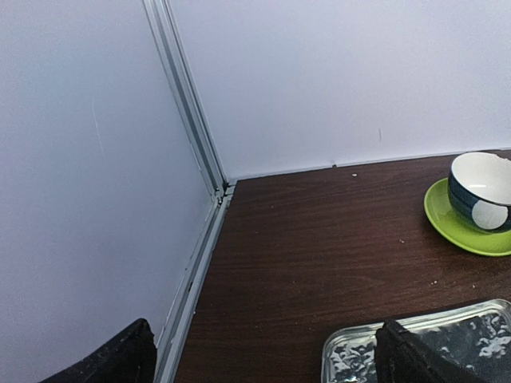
<question>Which half, bottom or top, does the foil tray at (471,335) occupy after the frame is given a three-quarter turn anticlockwise?</question>
<answer>bottom</answer>
<question>If the green saucer at (492,245) were knocked straight sideways toward the closer of the photo's left and right edges, which edge would it head for, left or right?</question>
<answer>right</answer>
<question>To move the green saucer at (492,245) off the picture by the shortest route, should it be slid right or left?</question>
<answer>right</answer>
